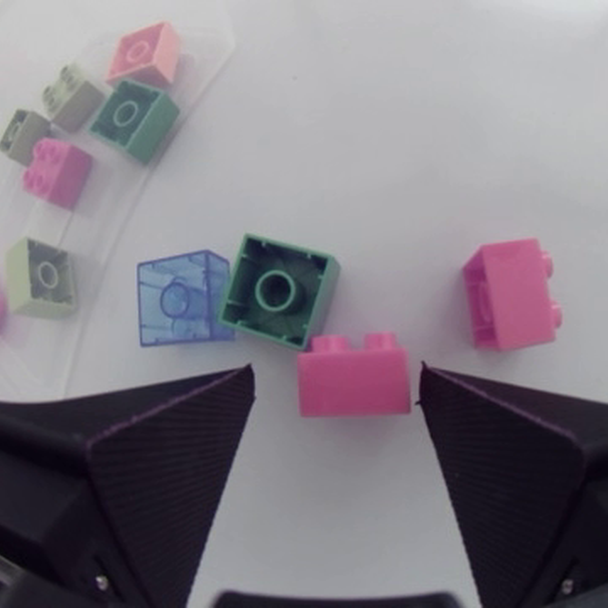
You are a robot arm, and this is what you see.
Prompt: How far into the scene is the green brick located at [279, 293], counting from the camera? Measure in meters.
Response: Approximately 0.129 m

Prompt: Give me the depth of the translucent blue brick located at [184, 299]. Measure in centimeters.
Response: Approximately 12.6 cm

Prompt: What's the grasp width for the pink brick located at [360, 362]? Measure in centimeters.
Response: Approximately 1.9 cm

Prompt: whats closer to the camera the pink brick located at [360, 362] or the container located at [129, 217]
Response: The pink brick

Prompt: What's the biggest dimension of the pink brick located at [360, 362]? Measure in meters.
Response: Approximately 0.031 m

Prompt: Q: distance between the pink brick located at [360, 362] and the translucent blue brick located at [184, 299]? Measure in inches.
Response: Approximately 2.5 in

